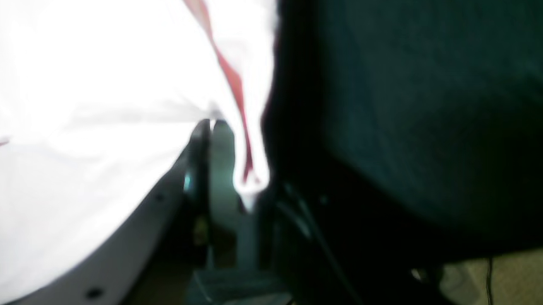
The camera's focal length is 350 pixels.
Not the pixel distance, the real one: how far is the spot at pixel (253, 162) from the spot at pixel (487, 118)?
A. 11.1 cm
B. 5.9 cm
B.

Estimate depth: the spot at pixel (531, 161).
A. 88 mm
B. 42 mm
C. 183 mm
A.

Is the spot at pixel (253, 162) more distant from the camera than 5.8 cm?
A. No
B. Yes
B.

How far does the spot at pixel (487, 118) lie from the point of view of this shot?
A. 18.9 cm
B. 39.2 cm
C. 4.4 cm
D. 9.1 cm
D.

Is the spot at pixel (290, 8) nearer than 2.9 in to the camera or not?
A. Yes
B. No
B.

